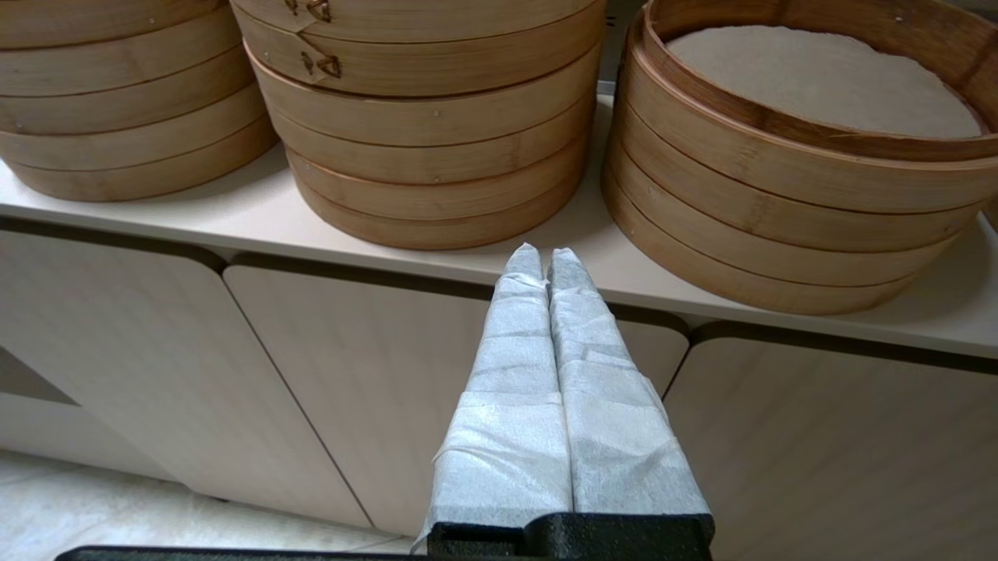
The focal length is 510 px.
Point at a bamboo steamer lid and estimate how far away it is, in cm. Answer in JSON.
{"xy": [472, 65], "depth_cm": 30.3}
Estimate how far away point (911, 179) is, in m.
0.278
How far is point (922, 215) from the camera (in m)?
0.301
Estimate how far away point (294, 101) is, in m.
0.352
